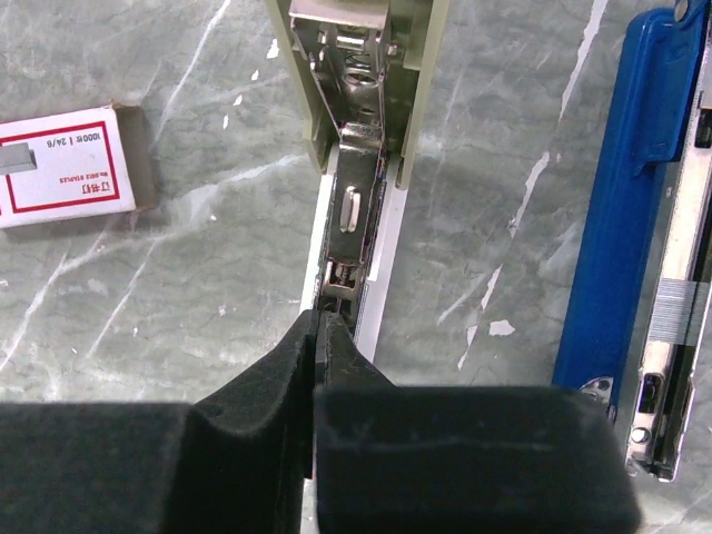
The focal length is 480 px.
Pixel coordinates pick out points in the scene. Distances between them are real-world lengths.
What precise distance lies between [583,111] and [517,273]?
0.058 m

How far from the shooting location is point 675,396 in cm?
14.4

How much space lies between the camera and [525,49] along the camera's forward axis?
0.161m

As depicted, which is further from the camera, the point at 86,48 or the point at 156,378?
the point at 156,378

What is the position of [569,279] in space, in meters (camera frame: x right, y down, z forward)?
(0.076, 0.005, 0.174)

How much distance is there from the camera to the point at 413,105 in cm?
10.1

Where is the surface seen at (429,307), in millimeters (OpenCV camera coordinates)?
(27, 15, 180)

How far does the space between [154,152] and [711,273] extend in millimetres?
187

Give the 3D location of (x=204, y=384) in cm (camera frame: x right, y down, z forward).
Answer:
(-6.2, 4.8, 19.3)

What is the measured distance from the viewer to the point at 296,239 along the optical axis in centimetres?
18.0

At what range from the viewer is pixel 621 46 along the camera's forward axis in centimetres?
15.9

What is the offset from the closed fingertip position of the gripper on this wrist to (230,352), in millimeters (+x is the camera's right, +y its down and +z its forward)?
(-39, 16, 41)

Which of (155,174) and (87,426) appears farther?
(155,174)

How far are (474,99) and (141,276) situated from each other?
141 mm

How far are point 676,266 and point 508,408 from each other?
13.6cm

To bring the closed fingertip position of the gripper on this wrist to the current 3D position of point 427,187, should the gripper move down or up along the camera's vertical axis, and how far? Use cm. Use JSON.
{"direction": "up", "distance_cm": 4.6}

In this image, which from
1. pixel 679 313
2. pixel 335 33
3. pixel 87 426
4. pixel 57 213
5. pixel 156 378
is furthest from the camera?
pixel 156 378

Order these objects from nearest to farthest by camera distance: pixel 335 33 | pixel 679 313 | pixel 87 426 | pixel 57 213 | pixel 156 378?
1. pixel 87 426
2. pixel 335 33
3. pixel 679 313
4. pixel 57 213
5. pixel 156 378

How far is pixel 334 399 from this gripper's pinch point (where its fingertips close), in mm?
115

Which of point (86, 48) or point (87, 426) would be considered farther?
point (86, 48)

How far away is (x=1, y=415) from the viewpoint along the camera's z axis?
33 millimetres

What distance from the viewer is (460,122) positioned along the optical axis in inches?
6.58

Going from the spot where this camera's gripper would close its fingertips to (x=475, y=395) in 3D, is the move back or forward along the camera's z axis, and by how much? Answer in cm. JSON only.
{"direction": "back", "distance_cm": 11.4}

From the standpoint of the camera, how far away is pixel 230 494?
47 millimetres

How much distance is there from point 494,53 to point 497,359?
0.353 ft

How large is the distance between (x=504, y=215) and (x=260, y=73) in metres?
0.100

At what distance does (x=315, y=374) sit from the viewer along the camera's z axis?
9.9 centimetres
